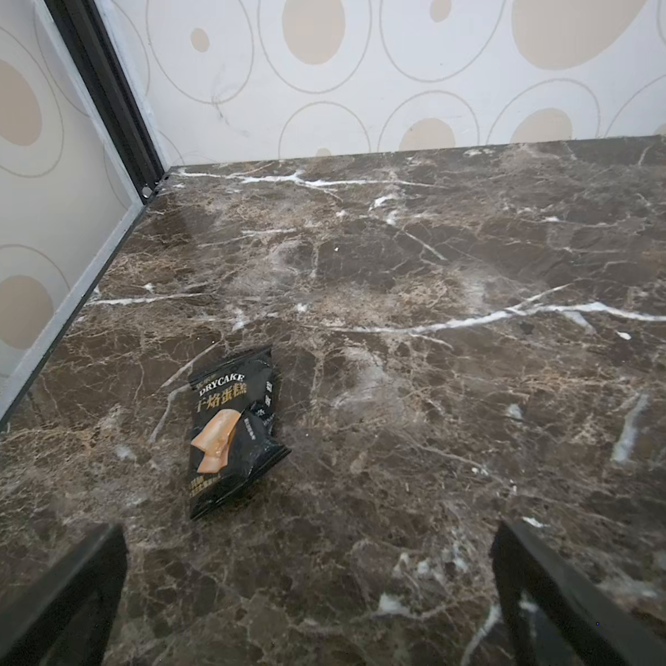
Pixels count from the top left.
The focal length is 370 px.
the small black wrapper @ (233,452) horizontal side vs hand: left
